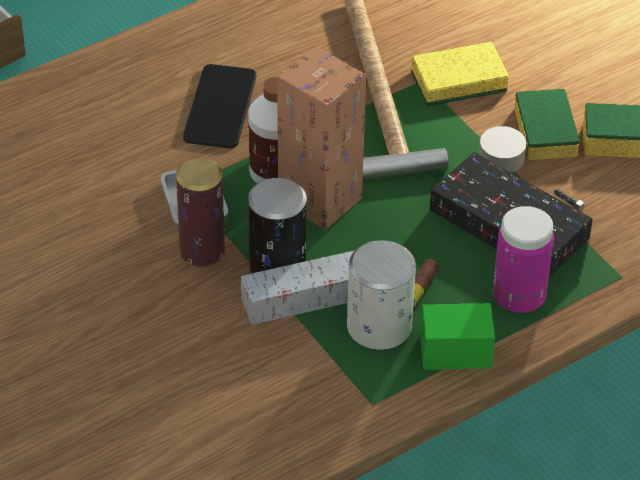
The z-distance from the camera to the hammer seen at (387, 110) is 2.59 m.
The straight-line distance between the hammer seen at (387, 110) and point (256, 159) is 0.19 m.
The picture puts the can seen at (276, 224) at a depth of 2.34 m.
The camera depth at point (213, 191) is 2.35 m.
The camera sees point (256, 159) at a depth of 2.51 m.
